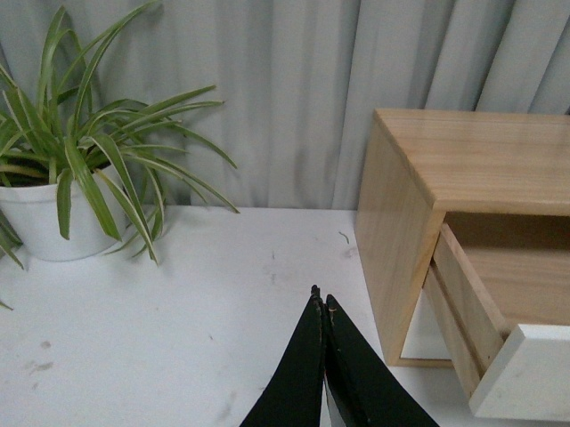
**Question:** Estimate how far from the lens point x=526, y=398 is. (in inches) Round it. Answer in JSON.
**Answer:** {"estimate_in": 8}

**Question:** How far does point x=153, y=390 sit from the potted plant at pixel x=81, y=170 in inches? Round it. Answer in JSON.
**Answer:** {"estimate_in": 10}

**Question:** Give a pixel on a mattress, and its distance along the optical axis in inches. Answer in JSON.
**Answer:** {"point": null, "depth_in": null}

